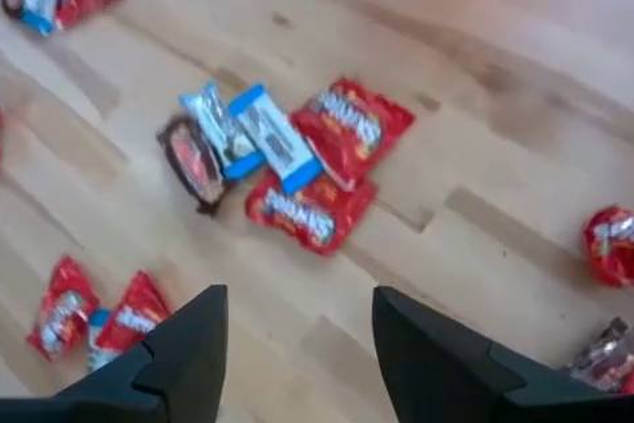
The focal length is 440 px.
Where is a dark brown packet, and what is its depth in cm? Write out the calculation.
Location: (182, 131)
Edge pixels: (177, 175), (213, 154)
Apparent span = √((213 − 177)² + (175 − 154)²) = 42 px
Actual span ≈ 3.2 cm
Depth = focal length × actual span ÷ apparent span = 440 × 3.2 ÷ 42 = 33.5 cm
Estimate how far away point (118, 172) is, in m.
0.386
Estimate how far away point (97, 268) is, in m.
0.373
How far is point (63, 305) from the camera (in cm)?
35.5
